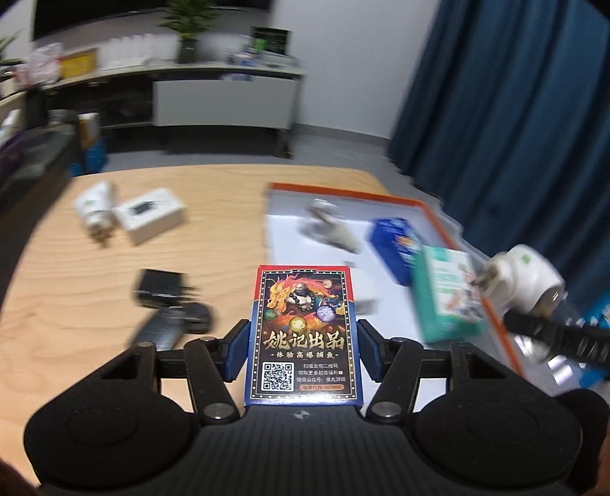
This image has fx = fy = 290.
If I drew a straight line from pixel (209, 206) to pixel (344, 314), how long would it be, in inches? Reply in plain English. The segment joining pixel (209, 206) and pixel (344, 314) has a length of 11.2 in.
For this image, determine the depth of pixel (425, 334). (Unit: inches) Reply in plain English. Looking through the camera, pixel (425, 334) is about 10.7 in away.
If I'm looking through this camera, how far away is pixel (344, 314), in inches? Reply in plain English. Looking through the camera, pixel (344, 314) is about 5.9 in away.
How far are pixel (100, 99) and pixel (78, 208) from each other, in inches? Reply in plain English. The actual distance between pixel (100, 99) and pixel (78, 208) is close to 45.0 in.
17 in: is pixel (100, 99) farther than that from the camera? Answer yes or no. Yes.
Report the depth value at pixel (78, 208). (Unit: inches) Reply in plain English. Pixel (78, 208) sits 10.4 in from the camera.
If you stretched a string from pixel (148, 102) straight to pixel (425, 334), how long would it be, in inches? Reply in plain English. Pixel (148, 102) and pixel (425, 334) sit about 54.2 in from each other.
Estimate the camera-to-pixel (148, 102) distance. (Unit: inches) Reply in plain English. Measured from the camera, pixel (148, 102) is 40.0 in away.
